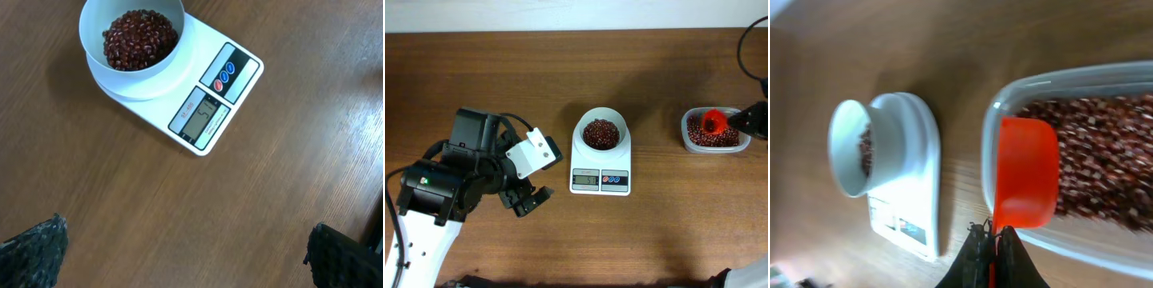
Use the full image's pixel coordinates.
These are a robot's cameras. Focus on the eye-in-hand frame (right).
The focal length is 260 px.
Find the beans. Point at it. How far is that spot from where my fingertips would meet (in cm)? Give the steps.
Where the fingertips would meet: at (997, 239), depth ≈ 9.5 cm
Beans: at (1136, 160), depth ≈ 17.3 cm
Ahead = object depth - fingertip depth = 17.3 - 9.5 = 7.8 cm
Right of the fingertips ≈ 9.3 cm
Down from the fingertips ≈ -2.4 cm
Straight-line distance = sqrt(ahead^2 + right^2 + down^2) = sqrt(7.8^2 + 9.3^2 + (-2.4)^2) = 12.4 cm
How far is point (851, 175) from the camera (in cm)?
35.1
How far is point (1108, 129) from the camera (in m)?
0.180
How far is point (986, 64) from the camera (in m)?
0.298
